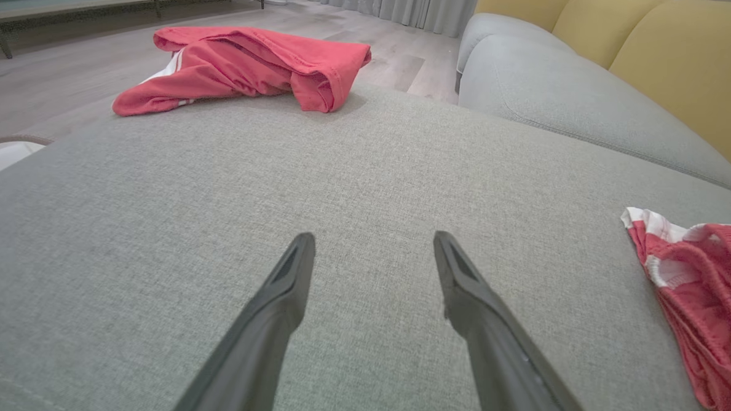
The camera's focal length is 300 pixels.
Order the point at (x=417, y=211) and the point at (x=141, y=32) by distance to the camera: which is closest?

point at (x=417, y=211)

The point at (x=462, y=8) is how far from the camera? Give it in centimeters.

316

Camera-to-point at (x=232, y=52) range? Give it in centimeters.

31

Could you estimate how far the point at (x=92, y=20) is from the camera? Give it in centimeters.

167

